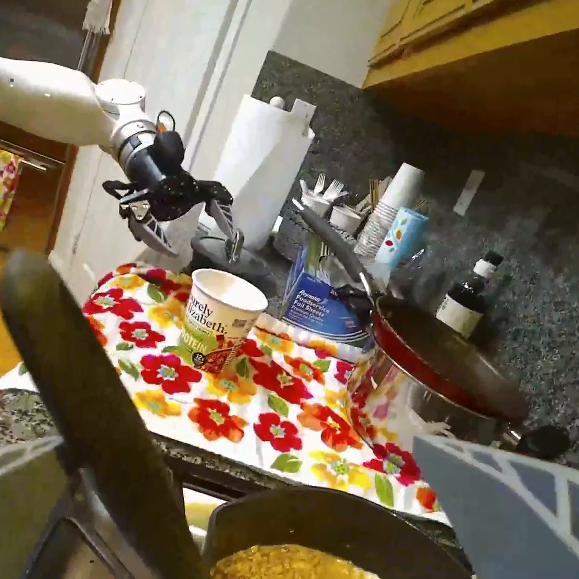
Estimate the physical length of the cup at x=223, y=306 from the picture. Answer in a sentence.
Along its longest axis, the cup at x=223, y=306 measures 0.120 metres.
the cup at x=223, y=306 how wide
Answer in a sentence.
The real-world width of the cup at x=223, y=306 is close to 0.074 metres.
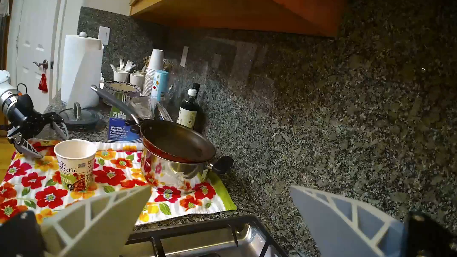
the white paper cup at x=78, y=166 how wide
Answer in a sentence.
The real-world width of the white paper cup at x=78, y=166 is close to 0.073 metres.
